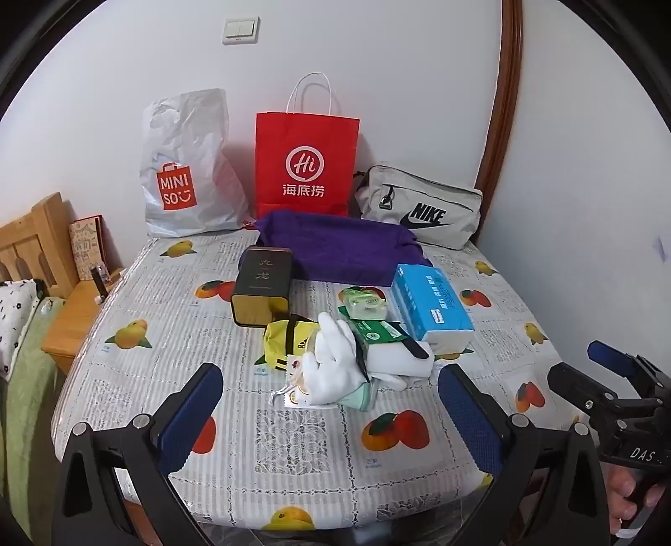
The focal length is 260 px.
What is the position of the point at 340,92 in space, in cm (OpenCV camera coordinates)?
(2.3, -52.1, 52.6)

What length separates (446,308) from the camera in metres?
0.353

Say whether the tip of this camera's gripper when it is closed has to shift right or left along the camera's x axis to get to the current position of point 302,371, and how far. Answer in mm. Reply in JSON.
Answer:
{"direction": "left", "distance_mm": 34}

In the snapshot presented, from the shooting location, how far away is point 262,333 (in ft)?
1.167

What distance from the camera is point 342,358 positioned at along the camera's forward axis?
11.03 inches

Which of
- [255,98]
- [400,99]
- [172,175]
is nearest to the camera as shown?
[172,175]

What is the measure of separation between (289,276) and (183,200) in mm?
310

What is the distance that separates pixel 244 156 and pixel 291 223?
248mm

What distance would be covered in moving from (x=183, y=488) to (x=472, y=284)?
628mm

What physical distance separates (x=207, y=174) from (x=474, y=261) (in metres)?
0.678

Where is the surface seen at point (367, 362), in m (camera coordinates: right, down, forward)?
(0.043, 0.083, 0.294)

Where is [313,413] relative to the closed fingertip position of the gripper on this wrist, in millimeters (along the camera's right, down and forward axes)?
(-20, 105, 141)

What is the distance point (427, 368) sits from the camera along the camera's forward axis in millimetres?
282

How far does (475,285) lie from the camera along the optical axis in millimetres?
523

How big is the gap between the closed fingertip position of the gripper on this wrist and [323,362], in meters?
0.158

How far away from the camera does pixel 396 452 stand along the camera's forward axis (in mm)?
242

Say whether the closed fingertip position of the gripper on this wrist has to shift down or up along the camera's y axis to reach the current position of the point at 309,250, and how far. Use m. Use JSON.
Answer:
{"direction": "up", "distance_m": 0.121}

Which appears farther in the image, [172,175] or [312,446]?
[172,175]

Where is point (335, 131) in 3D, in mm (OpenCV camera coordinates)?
(9, -350, 485)

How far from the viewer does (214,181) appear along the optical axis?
0.446 meters

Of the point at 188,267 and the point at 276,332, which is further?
the point at 188,267

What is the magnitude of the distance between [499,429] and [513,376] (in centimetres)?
37.9

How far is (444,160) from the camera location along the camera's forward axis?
688mm

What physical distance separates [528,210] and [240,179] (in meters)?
0.845

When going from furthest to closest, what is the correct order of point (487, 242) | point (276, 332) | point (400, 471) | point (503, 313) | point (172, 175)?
point (487, 242)
point (503, 313)
point (172, 175)
point (276, 332)
point (400, 471)

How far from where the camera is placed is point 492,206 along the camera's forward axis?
0.734 meters

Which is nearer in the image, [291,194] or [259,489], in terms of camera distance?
[259,489]
